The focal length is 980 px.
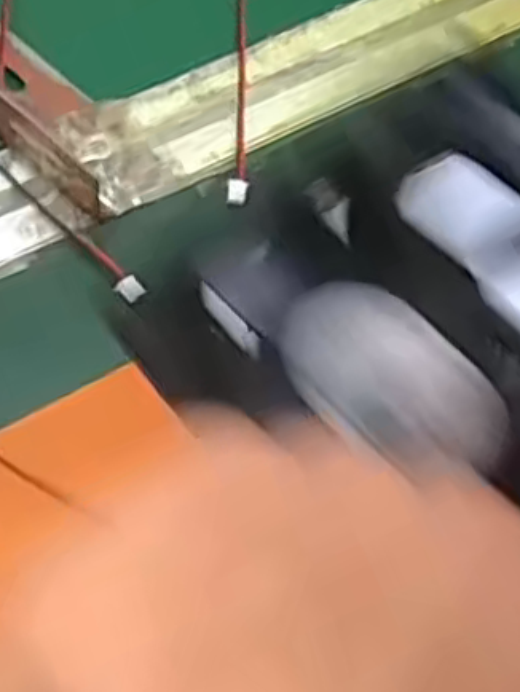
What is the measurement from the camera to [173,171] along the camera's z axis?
35.1 centimetres

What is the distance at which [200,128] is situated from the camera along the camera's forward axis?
35.9 cm

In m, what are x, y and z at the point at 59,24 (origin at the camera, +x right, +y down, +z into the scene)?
(-0.115, -0.185, 0.542)

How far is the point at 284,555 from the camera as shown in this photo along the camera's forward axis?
0.139 metres

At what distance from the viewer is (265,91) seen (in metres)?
0.372

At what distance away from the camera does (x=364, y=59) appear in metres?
0.376

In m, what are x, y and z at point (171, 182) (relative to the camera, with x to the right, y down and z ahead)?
(-0.032, -0.060, 0.351)

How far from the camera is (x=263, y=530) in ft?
0.461

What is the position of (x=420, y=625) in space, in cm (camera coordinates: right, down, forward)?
(2.2, 3.7, 13.8)

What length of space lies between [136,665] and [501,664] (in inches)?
1.94

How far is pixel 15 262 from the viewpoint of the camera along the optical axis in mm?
335

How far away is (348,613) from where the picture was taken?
136 millimetres

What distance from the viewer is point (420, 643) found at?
0.138 meters

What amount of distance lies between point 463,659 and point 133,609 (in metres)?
0.045

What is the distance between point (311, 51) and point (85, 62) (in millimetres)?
219
